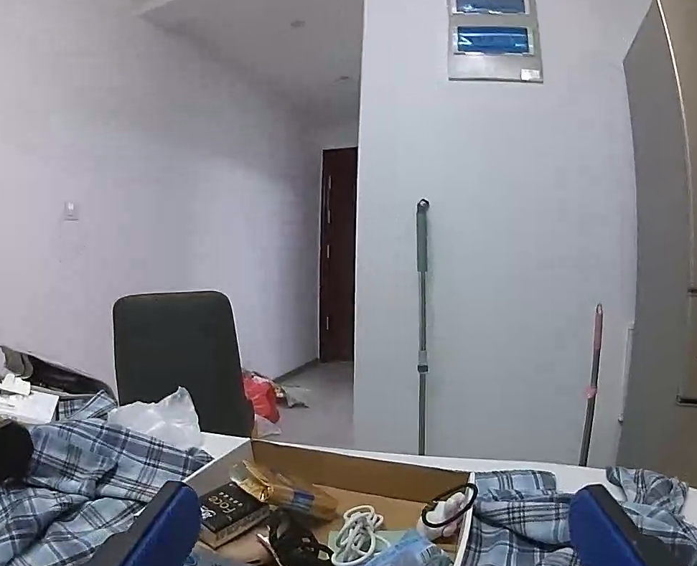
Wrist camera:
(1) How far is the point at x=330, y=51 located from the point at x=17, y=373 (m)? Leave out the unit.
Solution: 2.81
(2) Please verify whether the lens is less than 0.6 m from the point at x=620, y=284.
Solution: no
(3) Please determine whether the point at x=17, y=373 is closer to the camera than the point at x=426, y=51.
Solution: yes
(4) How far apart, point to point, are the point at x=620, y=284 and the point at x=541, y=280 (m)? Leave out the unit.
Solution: 0.27
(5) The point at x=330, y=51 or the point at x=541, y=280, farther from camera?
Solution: point at x=330, y=51
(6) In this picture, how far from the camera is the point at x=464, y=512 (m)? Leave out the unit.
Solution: 0.30
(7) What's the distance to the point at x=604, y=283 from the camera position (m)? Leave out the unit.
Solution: 1.25
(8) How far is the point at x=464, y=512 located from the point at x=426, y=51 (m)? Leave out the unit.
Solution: 1.55
